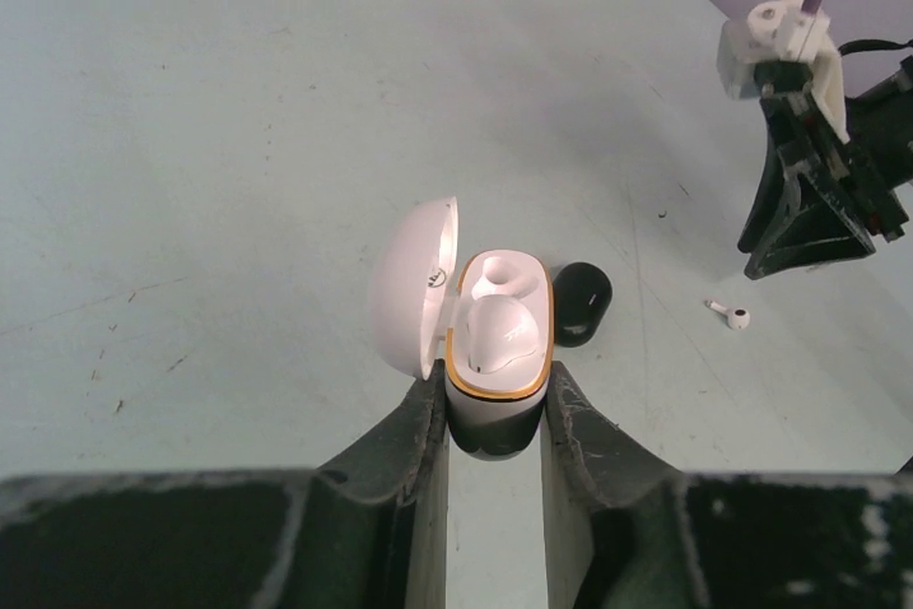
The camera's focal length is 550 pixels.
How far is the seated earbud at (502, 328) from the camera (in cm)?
11.8
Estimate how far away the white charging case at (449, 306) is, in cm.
10.9
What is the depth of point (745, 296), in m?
0.430
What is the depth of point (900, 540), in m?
0.032
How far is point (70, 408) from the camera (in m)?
0.252
